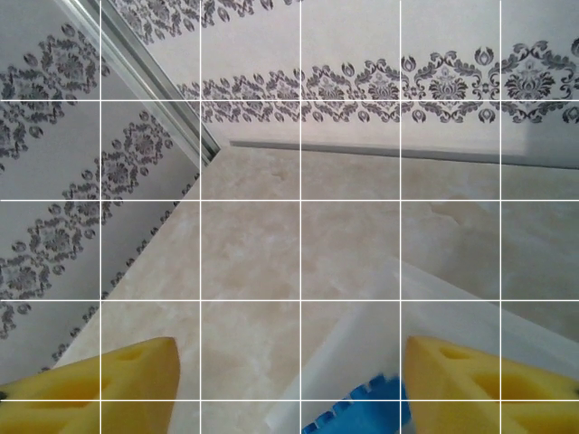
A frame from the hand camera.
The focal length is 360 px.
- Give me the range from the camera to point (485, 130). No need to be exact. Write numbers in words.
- thirty-two centimetres
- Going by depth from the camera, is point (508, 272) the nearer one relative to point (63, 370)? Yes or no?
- no
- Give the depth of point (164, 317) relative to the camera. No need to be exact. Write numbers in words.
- thirty-nine centimetres
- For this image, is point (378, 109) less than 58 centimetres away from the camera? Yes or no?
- yes
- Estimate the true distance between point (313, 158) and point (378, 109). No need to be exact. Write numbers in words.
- eleven centimetres
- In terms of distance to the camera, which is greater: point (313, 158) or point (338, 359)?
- point (313, 158)
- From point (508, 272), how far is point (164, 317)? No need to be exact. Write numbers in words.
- thirty-three centimetres
